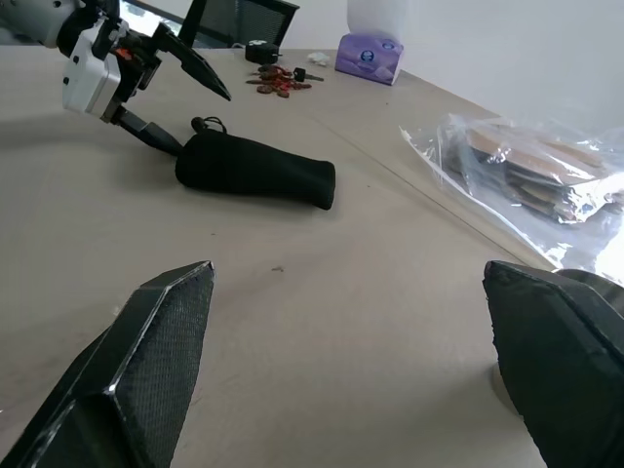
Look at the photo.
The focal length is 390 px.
pixel (396, 354) or pixel (248, 51) in front: pixel (396, 354)
pixel (349, 237) or pixel (505, 335) in front: pixel (505, 335)
distance from camera to pixel (401, 200): 0.39 meters
3D dist pixel (212, 85) to pixel (349, 237): 0.18 meters
pixel (212, 85) z distance from camera: 0.35 meters
